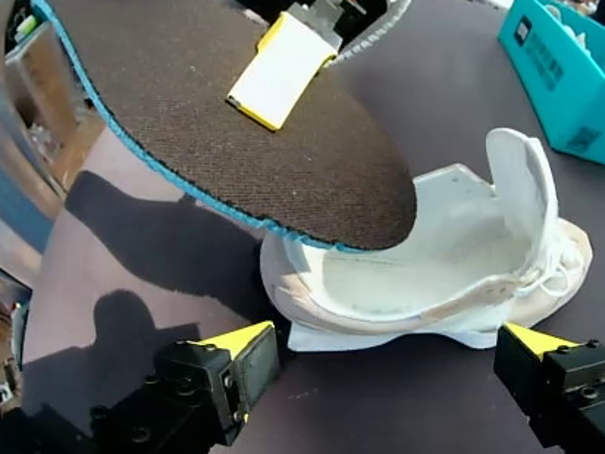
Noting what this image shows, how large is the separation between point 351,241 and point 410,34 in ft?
1.725

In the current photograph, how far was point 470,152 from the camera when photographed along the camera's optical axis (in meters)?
0.315

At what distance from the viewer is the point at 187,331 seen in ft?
0.793

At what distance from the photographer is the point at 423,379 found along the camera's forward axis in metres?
0.210

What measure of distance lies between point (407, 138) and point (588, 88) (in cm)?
25.1

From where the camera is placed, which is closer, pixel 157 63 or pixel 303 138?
pixel 157 63

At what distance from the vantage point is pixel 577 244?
0.183m

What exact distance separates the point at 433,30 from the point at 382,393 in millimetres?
603

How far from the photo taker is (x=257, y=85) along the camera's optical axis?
0.319 ft

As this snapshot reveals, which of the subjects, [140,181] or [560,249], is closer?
[560,249]

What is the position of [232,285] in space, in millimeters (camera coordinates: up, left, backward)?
(-49, 62, -259)

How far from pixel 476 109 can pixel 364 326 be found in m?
0.352

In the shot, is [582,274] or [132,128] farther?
[582,274]

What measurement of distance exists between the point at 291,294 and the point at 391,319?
54mm

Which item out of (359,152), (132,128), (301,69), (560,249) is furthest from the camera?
(560,249)

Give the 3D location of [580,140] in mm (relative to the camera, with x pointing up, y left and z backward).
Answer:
(121, -368, -280)

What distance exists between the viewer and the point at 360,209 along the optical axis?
11.1cm

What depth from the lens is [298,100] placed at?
115 millimetres

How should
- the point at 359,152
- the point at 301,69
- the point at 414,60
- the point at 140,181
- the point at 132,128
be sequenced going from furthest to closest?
the point at 414,60, the point at 140,181, the point at 359,152, the point at 301,69, the point at 132,128

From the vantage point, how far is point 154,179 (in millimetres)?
319

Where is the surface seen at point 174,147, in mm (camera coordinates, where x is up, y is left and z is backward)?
(21, 37, -79)

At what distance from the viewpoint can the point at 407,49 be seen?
42.8 centimetres

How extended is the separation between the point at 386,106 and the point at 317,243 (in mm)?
316
